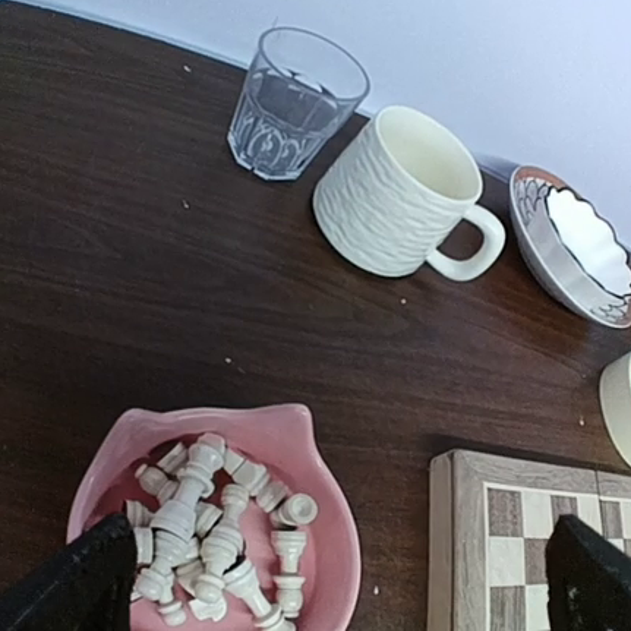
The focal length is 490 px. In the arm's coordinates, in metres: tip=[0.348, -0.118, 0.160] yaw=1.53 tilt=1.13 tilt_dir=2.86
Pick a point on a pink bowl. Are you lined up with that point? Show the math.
Pink bowl: at (274, 437)
Where the gripper would land, going straight down: (213, 575)
Gap right in the picture ~ 0.019 m
Gap up in the picture ~ 0.065 m
Picture right, in the arm's axes = (cos(yaw), sin(yaw)) = (cos(1.53), sin(1.53)) = (0.041, 0.999)
Picture up, in the arm's axes = (-sin(yaw), cos(yaw)) = (-0.999, 0.041)
Move = gap right * picture right + gap up * picture up = 0.019 * (0.041, 0.999) + 0.065 * (-0.999, 0.041) = (-0.064, 0.022) m
New position = tip + move = (0.348, -0.118) + (-0.064, 0.022) = (0.284, -0.096) m
Distance to move = sqrt((-0.064)**2 + 0.022**2) = 0.068 m
Lined up (within 0.02 m)? 0.068 >= 0.02, so no
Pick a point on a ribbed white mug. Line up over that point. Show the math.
Ribbed white mug: at (404, 183)
Where the gripper would land, going straight down: (213, 575)
Gap right in the picture ~ 0.073 m
Gap up in the picture ~ 0.218 m
Picture right, in the arm's axes = (cos(yaw), sin(yaw)) = (cos(1.53), sin(1.53)) = (0.041, 0.999)
Picture up, in the arm's axes = (-sin(yaw), cos(yaw)) = (-0.999, 0.041)
Move = gap right * picture right + gap up * picture up = 0.073 * (0.041, 0.999) + 0.218 * (-0.999, 0.041) = (-0.215, 0.082) m
New position = tip + move = (0.348, -0.118) + (-0.215, 0.082) = (0.133, -0.036) m
Distance to move = sqrt((-0.215)**2 + 0.082**2) = 0.230 m
Lined up to begin with (within 0.02 m)? 0.230 >= 0.02, so no
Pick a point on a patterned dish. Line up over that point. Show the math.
Patterned dish: at (564, 275)
Where the gripper would land, going straight down: (213, 575)
Gap right in the picture ~ 0.285 m
Gap up in the picture ~ 0.259 m
Picture right, in the arm's axes = (cos(yaw), sin(yaw)) = (cos(1.53), sin(1.53)) = (0.041, 0.999)
Picture up, in the arm's axes = (-sin(yaw), cos(yaw)) = (-0.999, 0.041)
Move = gap right * picture right + gap up * picture up = 0.285 * (0.041, 0.999) + 0.259 * (-0.999, 0.041) = (-0.247, 0.295) m
New position = tip + move = (0.348, -0.118) + (-0.247, 0.295) = (0.101, 0.177) m
Distance to move = sqrt((-0.247)**2 + 0.295**2) = 0.385 m
Lined up to begin with (within 0.02 m)? 0.385 >= 0.02, so no
